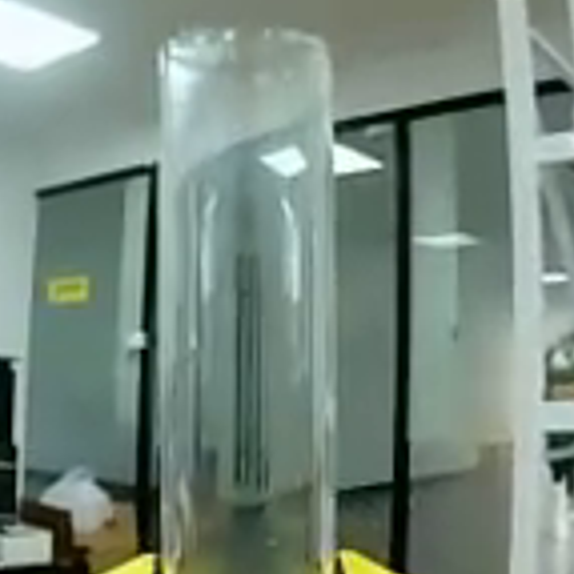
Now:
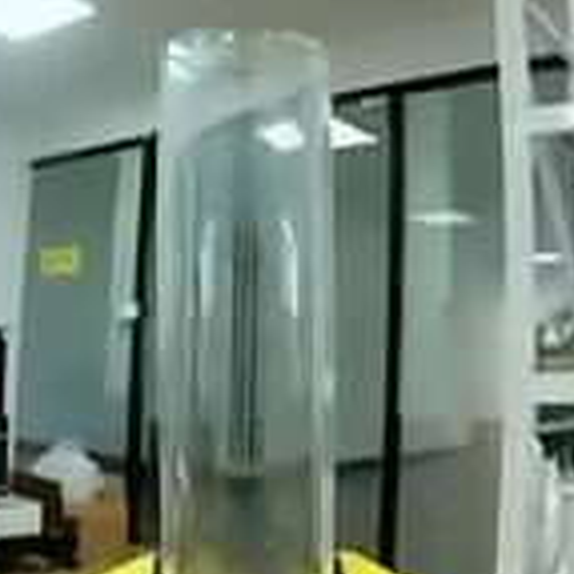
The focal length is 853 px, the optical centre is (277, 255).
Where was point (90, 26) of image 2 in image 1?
[96, 55]
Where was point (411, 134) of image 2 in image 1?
[417, 159]
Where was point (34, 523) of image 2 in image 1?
[44, 552]
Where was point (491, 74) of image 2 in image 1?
[497, 99]
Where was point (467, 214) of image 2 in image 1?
[474, 236]
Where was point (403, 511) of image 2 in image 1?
[413, 536]
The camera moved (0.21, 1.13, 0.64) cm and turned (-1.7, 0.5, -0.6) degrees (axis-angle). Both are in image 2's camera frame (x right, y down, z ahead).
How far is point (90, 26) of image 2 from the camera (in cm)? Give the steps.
In image 1: (96, 55)
Lens distortion: too large to triangulate
Estimated depth ~ 430.7 cm
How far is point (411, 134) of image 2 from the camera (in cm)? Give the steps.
In image 1: (417, 159)
Lens distortion: small
Corrected for the turn = (417, 159) rotated by (1.7, -0.5, 0.6) degrees = (411, 135)
Shift in y = 135 - 134 = 1 px, too small to triangulate
Estimated depth ~ 372.2 cm
